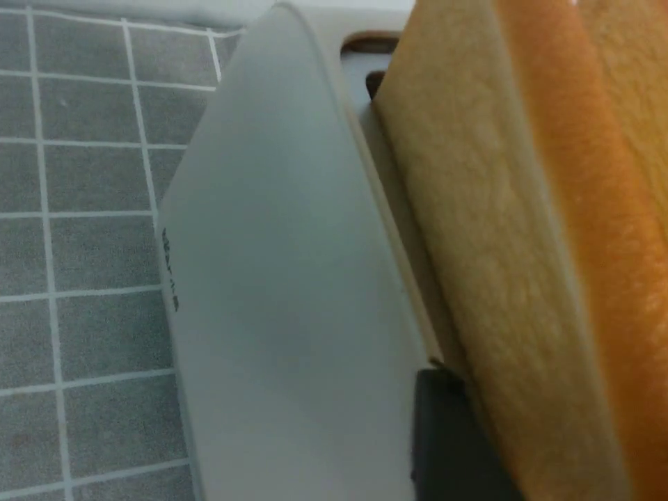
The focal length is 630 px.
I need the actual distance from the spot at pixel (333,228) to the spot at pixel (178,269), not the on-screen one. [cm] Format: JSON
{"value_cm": 10.8}
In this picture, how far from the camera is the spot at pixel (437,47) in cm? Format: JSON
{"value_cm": 13.1}
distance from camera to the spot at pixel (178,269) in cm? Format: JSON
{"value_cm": 24.3}
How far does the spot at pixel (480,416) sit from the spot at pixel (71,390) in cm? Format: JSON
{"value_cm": 18.4}
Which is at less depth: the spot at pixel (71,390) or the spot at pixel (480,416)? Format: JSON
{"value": "spot at pixel (480,416)"}
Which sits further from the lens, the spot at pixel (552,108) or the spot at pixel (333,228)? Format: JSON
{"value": "spot at pixel (333,228)"}
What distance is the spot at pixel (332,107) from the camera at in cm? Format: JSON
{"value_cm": 15.5}
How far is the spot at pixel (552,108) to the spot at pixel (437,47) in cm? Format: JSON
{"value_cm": 3.4}
